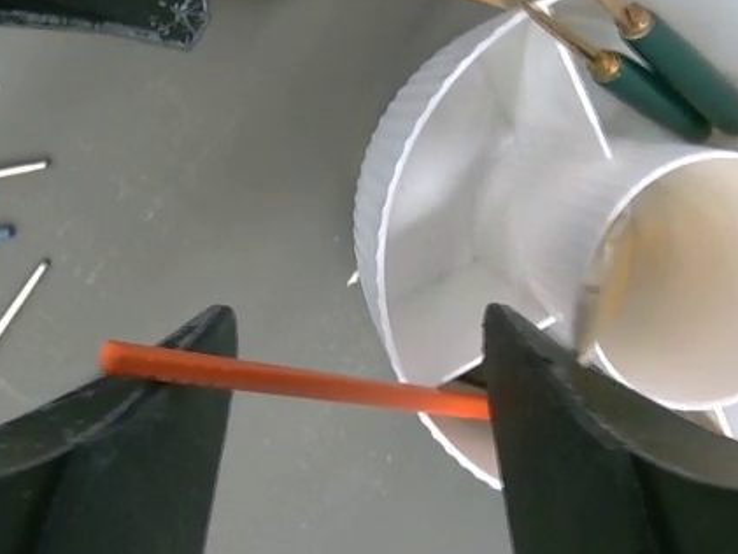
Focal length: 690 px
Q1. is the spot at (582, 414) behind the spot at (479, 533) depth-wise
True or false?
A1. false

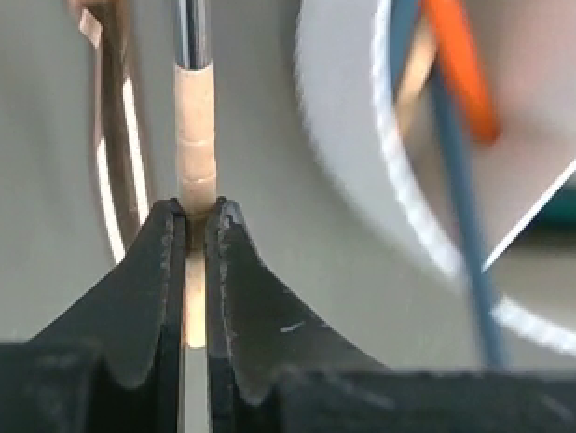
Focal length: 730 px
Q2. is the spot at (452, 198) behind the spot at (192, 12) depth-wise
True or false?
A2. true

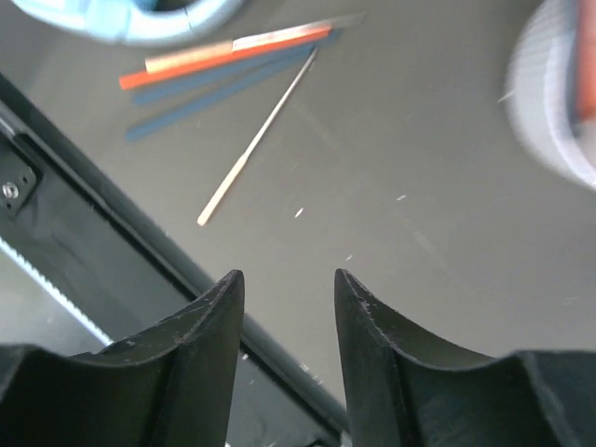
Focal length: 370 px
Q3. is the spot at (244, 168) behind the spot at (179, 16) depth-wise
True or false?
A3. true

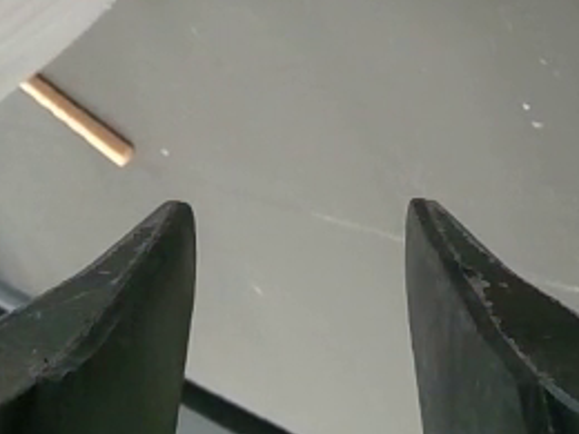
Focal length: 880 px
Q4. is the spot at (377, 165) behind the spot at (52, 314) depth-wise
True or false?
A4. true

